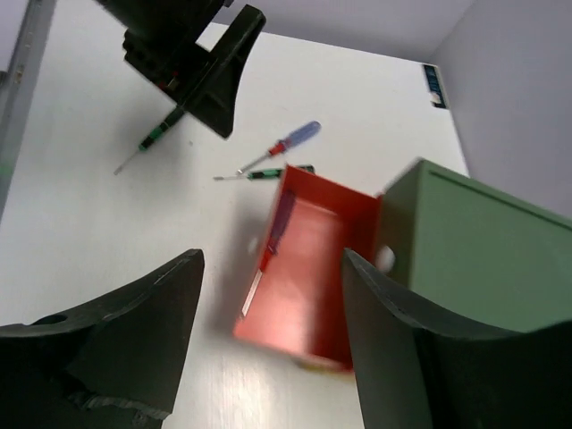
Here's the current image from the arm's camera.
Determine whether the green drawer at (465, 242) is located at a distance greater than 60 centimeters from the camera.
no

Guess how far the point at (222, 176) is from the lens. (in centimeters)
49.7 centimeters

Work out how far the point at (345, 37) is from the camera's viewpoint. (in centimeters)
68.9 centimeters

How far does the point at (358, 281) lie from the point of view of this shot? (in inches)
4.6 inches

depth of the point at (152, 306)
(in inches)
3.7 inches

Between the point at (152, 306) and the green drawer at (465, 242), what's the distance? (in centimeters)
27.1 centimeters

